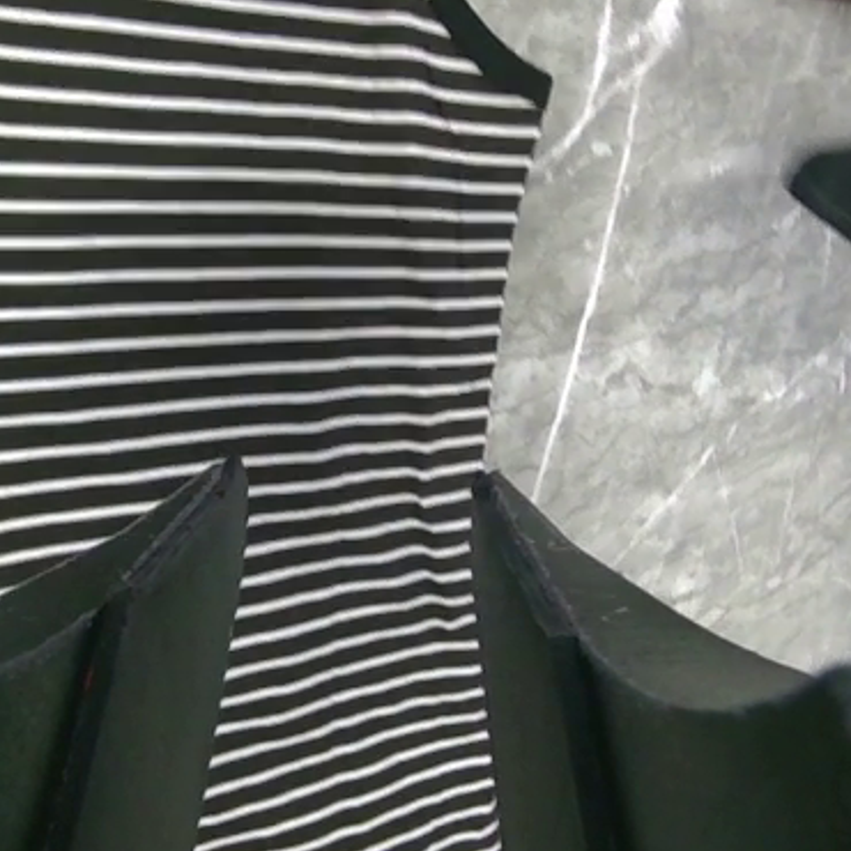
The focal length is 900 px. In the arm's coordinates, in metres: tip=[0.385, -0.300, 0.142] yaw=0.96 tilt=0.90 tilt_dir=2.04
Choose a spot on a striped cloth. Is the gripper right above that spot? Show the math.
Striped cloth: pixel (189, 132)
Spot straight below the gripper: (153, 394)
Gap right in the picture ≈ 0.011 m
Gap up in the picture ≈ 0.073 m
Picture right, in the arm's axes = (cos(yaw), sin(yaw)) = (cos(0.96), sin(0.96)) = (0.574, 0.819)
Picture up, in the arm's axes = (-sin(yaw), cos(yaw)) = (-0.819, 0.574)
Move = gap right × picture right + gap up × picture up = 0.011 × (0.574, 0.819) + 0.073 × (-0.819, 0.574) = (-0.053, 0.051) m
Target = tip + move = (0.385, -0.300) + (-0.053, 0.051) = (0.332, -0.249) m
Distance to move = √((-0.053)² + 0.051²) = 0.074 m
Lined up (within 0.02 m)? 0.074 ≥ 0.02, so no
